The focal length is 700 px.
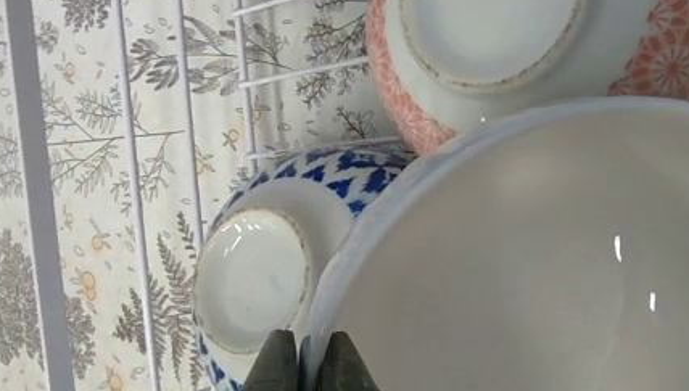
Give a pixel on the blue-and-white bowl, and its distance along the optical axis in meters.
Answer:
(264, 274), 0.210 meters

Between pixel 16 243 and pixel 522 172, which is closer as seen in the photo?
pixel 522 172

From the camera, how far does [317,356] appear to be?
121 millimetres

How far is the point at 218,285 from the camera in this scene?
0.219 metres

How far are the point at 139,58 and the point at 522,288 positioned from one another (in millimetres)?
261

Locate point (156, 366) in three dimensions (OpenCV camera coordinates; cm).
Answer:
(-10.0, 9.1, 36.0)

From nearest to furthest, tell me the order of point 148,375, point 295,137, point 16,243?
point 295,137, point 148,375, point 16,243

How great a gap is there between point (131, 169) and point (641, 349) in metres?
0.269

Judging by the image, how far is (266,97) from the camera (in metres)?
0.317

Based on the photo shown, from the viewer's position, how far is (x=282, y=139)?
0.314 meters

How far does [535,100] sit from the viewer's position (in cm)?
17.7

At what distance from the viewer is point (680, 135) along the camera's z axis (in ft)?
0.466

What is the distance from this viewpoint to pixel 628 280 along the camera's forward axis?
6.35 inches

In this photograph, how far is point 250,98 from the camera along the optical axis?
32.1 cm

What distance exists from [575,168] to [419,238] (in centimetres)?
3.6

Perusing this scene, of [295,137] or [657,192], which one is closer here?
[657,192]

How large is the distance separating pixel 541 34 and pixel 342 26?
13.7 centimetres

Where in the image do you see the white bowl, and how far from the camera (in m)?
(610, 298), 0.163 m

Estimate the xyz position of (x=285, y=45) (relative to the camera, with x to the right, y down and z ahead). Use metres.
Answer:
(-0.026, -0.065, 0.309)

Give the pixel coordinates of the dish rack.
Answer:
(29, 187)
